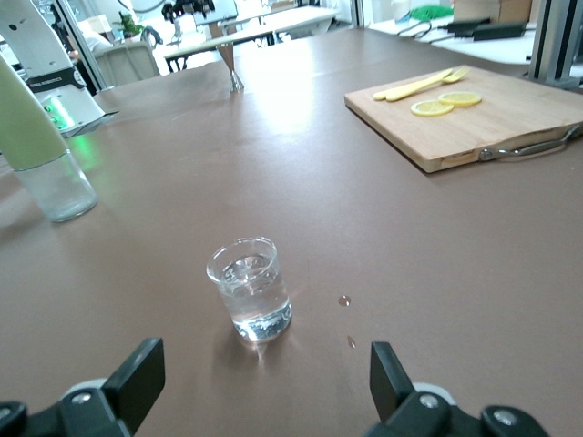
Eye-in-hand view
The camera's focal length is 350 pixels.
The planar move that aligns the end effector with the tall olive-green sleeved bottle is 315 mm to the left and 120 mm up.
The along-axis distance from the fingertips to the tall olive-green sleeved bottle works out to 294 mm.
